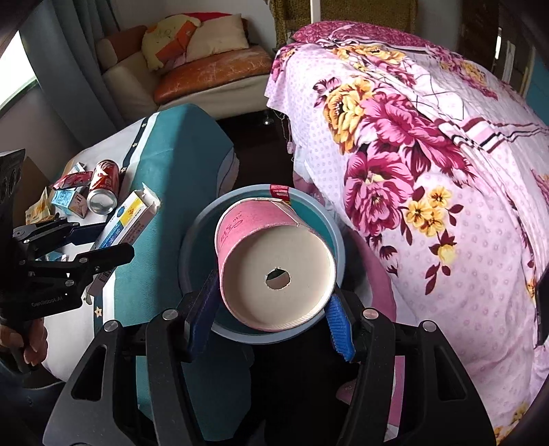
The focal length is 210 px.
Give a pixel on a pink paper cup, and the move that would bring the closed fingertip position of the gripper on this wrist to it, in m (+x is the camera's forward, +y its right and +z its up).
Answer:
[275, 264], offset (-0.037, 0.001, 0.017)

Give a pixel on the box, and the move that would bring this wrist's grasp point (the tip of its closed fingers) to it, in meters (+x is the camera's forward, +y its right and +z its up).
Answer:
(127, 223), offset (0.026, -0.128, 0.034)

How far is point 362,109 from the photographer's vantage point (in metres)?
0.240

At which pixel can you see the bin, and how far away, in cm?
(192, 240), 30.5 cm

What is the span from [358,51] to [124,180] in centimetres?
55.5

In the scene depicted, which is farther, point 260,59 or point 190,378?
point 260,59

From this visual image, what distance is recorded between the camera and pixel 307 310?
9.4 centimetres

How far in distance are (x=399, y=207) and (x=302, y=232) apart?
15.2 centimetres

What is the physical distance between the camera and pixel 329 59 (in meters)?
0.334

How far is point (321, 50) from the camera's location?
0.387m

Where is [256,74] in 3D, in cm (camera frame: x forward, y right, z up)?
(84.6, -7.2, 71.4)

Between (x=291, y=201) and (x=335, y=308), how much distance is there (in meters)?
0.260

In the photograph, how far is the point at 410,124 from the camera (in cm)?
20.1

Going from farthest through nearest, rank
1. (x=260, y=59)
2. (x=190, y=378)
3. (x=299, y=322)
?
(x=260, y=59), (x=190, y=378), (x=299, y=322)

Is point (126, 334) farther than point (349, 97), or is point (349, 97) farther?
point (349, 97)

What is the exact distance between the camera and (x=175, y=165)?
0.329 meters

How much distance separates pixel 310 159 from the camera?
1.244 ft

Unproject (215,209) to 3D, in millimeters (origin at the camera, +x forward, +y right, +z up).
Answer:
(329, -88, 19)

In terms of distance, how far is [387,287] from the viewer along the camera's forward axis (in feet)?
0.727

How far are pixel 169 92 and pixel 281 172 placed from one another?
0.719 m
